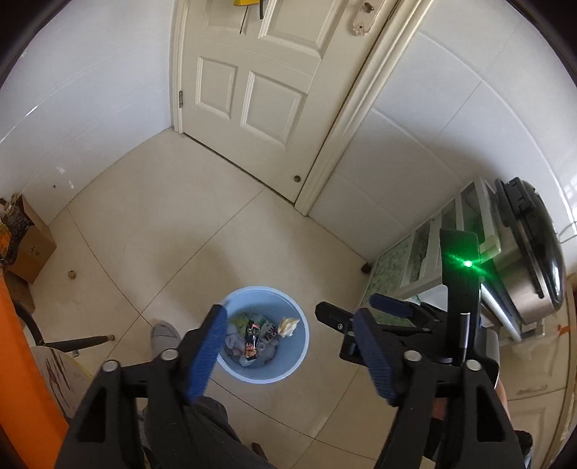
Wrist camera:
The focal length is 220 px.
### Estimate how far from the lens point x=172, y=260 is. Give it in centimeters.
That's 75.6 cm.

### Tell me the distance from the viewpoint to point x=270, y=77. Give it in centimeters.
It's 64.9 cm away.

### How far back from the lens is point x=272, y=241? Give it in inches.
Somewhere near 36.2 in.

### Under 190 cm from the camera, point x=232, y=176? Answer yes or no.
Yes.

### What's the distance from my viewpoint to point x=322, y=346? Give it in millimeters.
About 791 mm.

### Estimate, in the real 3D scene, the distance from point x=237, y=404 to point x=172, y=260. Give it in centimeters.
Around 56.1 cm, point to point.

